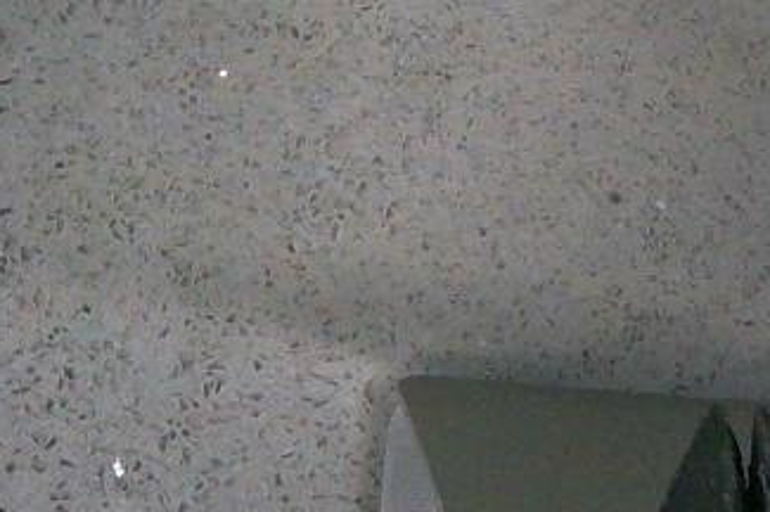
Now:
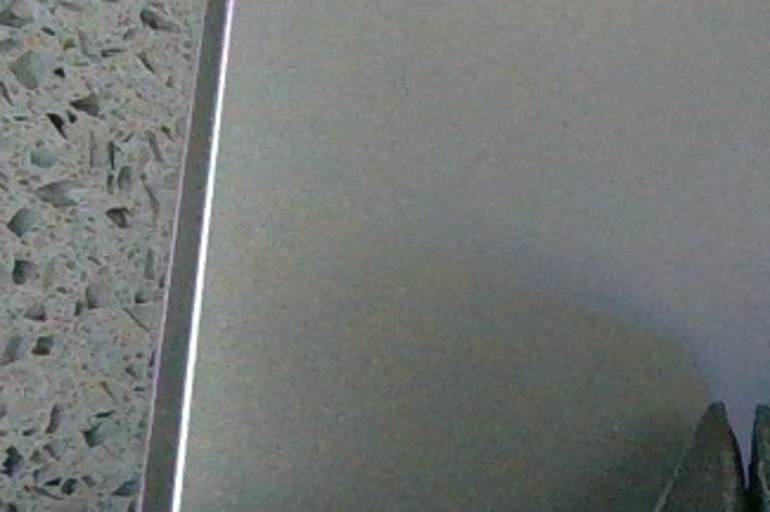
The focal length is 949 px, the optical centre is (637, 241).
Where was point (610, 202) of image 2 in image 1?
out of view
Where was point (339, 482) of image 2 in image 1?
out of view
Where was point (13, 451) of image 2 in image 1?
out of view
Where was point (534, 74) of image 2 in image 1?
out of view
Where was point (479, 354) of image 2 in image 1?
out of view
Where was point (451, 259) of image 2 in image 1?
out of view
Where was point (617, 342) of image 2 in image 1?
out of view
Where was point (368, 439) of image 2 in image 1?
out of view
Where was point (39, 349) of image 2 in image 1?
out of view
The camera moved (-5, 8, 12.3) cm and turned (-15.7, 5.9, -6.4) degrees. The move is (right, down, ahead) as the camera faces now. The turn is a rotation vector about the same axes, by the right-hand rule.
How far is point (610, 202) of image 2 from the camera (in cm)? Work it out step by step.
Match in image 1: out of view, so can't triangulate
Depth ≈ 10.0 cm
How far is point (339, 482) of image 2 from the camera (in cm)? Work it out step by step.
Match in image 1: out of view, so can't triangulate
Depth ≈ 8.7 cm
